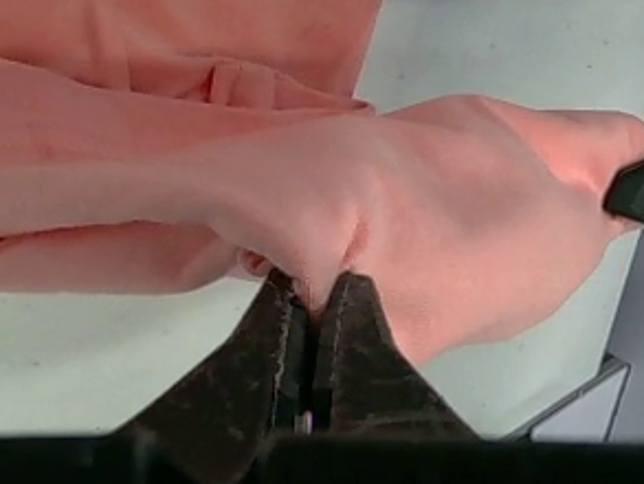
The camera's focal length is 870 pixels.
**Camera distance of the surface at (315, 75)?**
0.345 m

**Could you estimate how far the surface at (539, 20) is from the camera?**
0.485 m

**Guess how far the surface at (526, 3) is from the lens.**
0.468 m

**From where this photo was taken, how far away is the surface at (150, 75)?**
0.284 m

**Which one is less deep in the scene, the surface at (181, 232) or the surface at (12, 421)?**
The surface at (181, 232)

